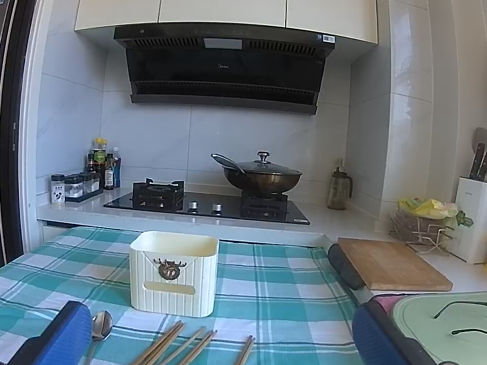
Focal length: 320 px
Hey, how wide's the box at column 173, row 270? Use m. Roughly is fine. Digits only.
0.16
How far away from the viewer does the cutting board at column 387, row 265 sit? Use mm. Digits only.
650
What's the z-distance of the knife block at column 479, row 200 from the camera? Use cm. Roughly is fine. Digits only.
69
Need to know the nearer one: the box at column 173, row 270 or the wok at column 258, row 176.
box
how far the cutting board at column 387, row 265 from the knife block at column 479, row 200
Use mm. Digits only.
397
